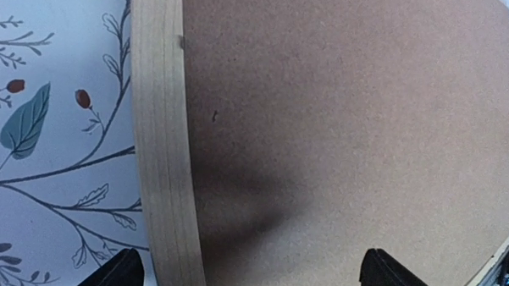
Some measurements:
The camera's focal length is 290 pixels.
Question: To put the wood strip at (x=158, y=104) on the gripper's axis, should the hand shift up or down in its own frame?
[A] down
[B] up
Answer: [B] up

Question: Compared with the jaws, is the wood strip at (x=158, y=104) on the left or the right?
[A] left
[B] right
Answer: [A] left

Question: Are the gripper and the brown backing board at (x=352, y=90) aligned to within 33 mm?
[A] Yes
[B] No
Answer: [B] No

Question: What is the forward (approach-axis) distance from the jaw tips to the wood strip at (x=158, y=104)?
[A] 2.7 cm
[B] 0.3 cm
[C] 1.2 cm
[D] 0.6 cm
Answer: [A] 2.7 cm

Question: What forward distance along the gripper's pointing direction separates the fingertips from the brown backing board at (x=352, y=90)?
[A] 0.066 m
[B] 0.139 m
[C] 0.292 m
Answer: [A] 0.066 m

